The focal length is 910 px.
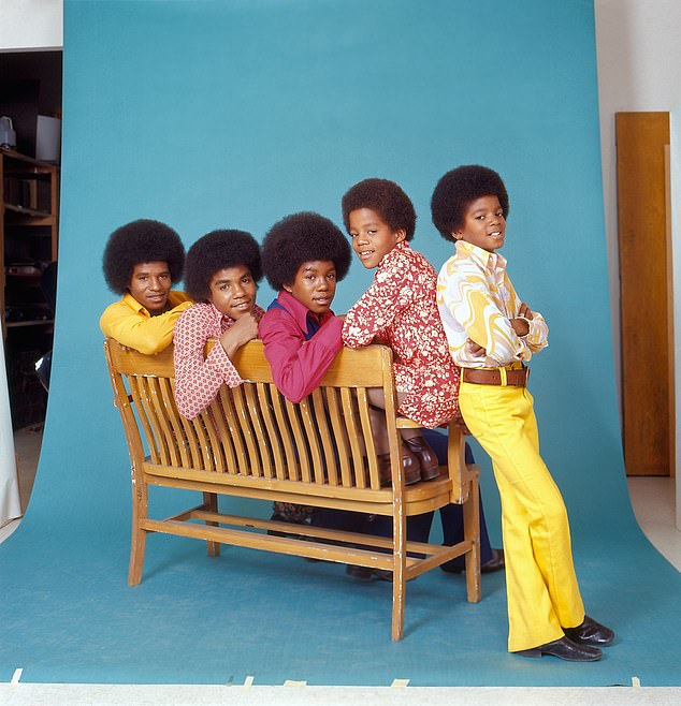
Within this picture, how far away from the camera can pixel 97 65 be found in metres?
5.00

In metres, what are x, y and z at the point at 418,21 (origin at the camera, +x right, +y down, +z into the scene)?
(0.41, -1.75, 4.82)

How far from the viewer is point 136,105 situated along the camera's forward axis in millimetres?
4996

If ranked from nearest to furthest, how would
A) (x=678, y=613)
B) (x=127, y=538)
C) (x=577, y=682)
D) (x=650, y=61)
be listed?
1. (x=577, y=682)
2. (x=678, y=613)
3. (x=127, y=538)
4. (x=650, y=61)

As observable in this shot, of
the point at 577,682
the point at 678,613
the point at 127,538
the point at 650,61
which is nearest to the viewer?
the point at 577,682

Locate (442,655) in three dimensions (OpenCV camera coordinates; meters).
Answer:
(0.31, 0.92, 2.77)

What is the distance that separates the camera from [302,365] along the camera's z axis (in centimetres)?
280

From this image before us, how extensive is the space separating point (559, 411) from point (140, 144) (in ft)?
8.71

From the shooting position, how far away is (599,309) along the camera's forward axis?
15.3ft

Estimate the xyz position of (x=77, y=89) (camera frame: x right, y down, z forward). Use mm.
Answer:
(-1438, -1444, 5000)

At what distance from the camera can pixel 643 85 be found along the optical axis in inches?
201

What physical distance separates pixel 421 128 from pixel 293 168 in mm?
706

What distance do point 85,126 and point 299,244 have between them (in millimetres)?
2438

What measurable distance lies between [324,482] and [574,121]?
104 inches

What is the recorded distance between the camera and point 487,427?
2.76m

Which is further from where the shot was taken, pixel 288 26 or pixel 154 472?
pixel 288 26

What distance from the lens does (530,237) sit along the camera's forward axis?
470 centimetres

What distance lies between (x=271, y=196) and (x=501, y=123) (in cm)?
126

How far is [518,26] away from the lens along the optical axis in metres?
4.77

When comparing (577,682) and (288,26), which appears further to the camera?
(288,26)

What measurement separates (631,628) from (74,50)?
4.05 metres

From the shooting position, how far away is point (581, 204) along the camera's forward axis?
4.69 m

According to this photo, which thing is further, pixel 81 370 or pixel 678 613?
pixel 81 370
